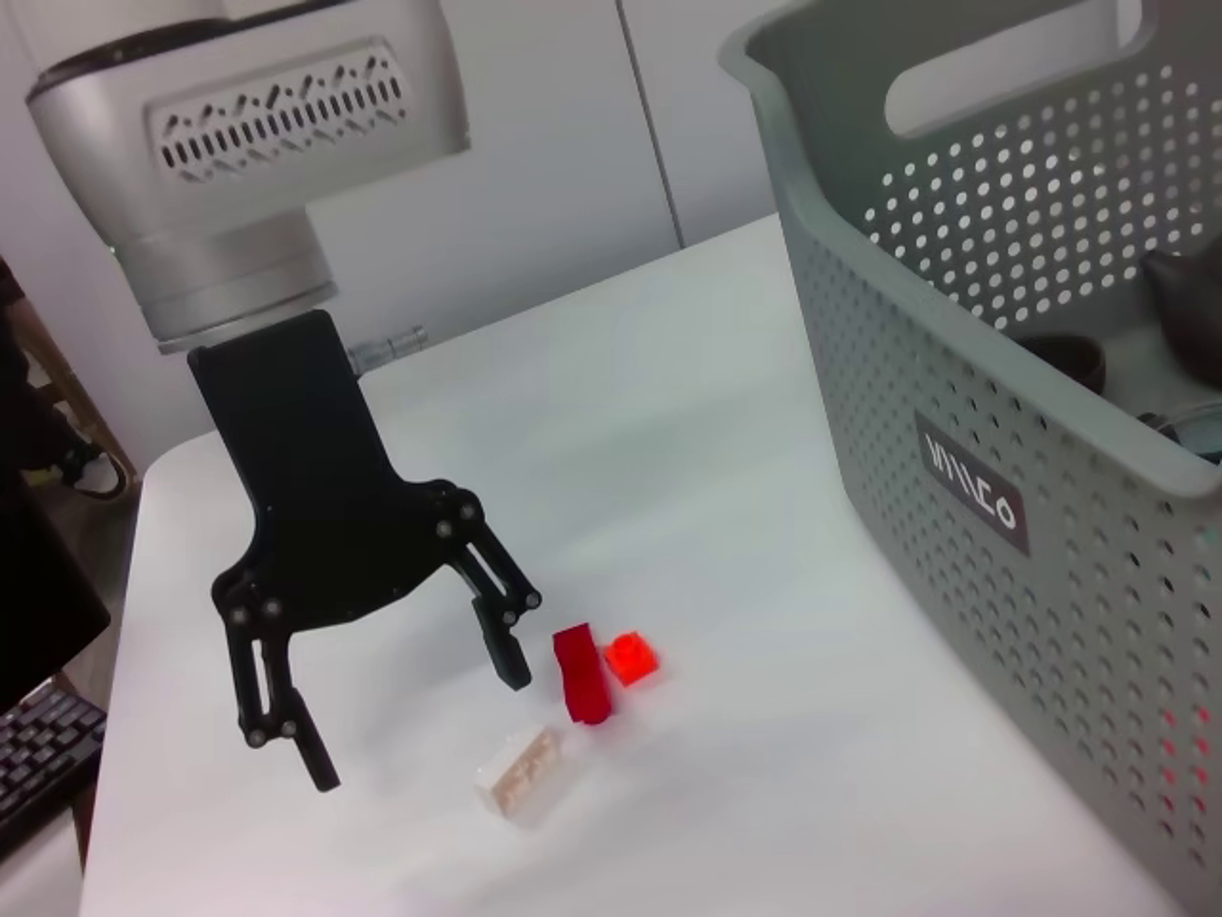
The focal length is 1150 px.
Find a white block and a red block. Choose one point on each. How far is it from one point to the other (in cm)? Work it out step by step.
White block: pixel (527, 755), depth ≈ 40.4 cm
Red block: pixel (587, 698), depth ≈ 42.3 cm
Difference across the image ≈ 2.6 cm
Depth difference = 42.3 - 40.4 = 1.9 cm
Distance = sqrt(difference across the image^2 + depth difference^2) = sqrt(2.6^2 + 1.9^2) = 3.2 cm
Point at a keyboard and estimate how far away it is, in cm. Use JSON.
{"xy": [52, 730], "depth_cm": 84.0}
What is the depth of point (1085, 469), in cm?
24.9
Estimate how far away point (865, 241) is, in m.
0.323
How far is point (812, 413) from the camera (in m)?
0.547
